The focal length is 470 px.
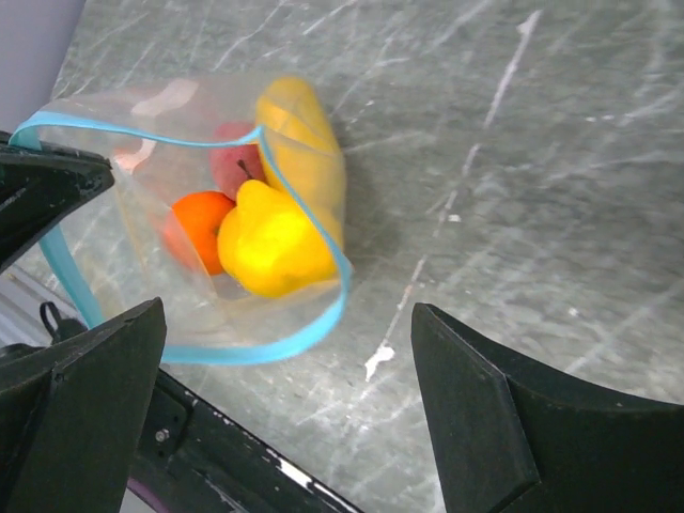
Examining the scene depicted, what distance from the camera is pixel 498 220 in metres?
0.375

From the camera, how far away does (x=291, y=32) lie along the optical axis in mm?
446

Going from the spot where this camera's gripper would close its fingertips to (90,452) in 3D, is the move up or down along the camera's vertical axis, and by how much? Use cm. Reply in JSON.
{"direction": "down", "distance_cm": 2.4}

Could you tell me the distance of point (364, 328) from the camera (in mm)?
402

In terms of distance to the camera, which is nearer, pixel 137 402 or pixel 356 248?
pixel 137 402

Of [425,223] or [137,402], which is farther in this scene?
[425,223]

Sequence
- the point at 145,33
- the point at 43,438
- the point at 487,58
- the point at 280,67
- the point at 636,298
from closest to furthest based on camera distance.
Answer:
the point at 43,438
the point at 636,298
the point at 487,58
the point at 280,67
the point at 145,33

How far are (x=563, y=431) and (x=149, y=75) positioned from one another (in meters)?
0.549

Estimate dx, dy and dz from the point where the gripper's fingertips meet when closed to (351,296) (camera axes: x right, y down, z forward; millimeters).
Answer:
(24, 17, 259)

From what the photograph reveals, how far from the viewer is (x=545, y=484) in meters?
0.069

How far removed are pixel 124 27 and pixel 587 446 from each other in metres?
0.612

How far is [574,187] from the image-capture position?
359 millimetres

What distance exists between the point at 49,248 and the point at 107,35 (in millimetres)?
429

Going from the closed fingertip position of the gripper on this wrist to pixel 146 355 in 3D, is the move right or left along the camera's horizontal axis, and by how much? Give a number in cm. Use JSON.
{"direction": "left", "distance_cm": 3.8}

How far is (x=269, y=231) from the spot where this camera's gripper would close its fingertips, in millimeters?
139

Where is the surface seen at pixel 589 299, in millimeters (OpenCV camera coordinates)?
(180, 32, 351)

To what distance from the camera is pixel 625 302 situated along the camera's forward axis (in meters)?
0.344

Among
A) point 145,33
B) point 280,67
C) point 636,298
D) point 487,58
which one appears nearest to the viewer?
point 636,298

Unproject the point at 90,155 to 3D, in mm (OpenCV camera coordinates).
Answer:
(-118, -48, 209)

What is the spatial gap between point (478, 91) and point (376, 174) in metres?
0.105

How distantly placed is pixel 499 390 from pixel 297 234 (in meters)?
0.206

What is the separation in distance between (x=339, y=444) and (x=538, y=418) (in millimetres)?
361

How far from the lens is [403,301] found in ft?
1.290

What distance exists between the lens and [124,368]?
112 mm

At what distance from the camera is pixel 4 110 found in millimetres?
530

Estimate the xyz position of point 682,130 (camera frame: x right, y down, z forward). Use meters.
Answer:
(0.238, -0.088, 0.341)

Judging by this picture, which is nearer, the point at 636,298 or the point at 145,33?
the point at 636,298
